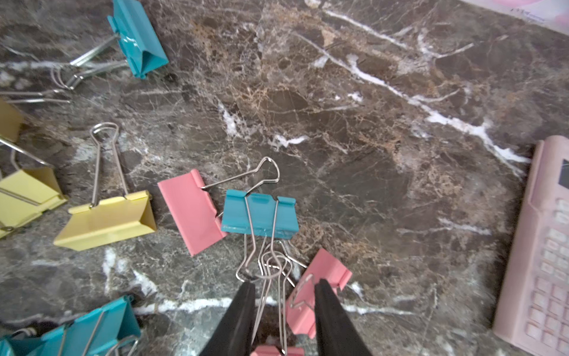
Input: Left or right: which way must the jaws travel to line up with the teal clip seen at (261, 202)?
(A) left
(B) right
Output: A
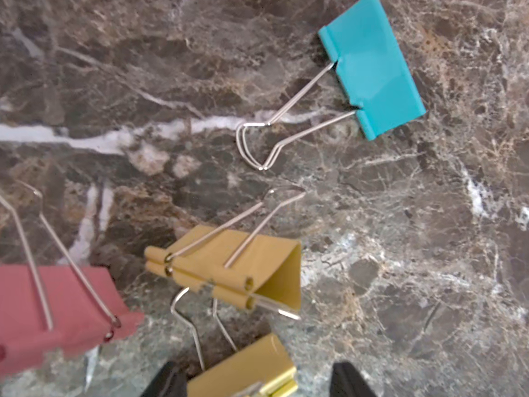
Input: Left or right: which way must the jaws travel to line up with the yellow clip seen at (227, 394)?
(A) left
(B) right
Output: A
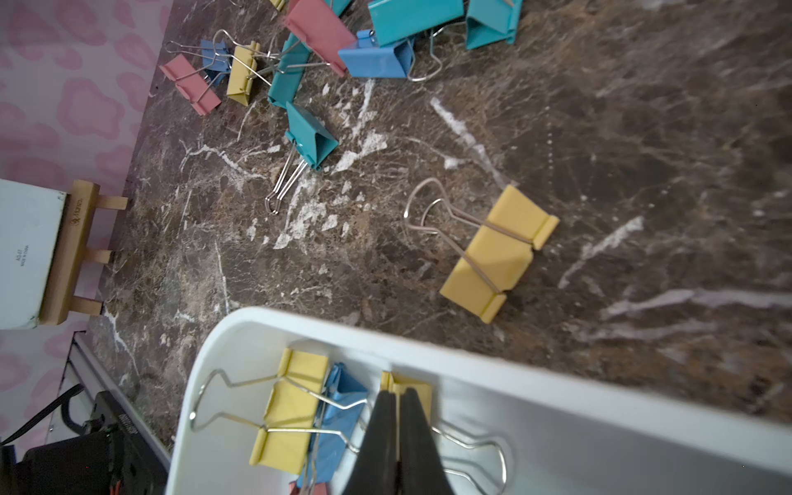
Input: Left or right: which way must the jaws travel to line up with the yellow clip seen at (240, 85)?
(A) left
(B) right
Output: A
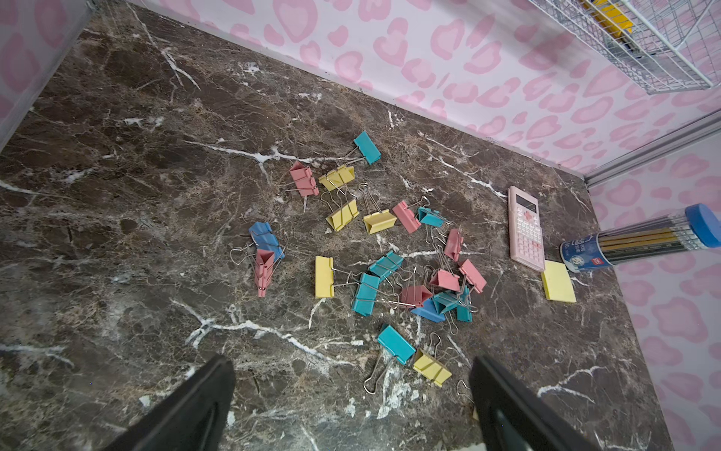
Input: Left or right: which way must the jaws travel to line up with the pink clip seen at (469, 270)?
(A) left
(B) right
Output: B
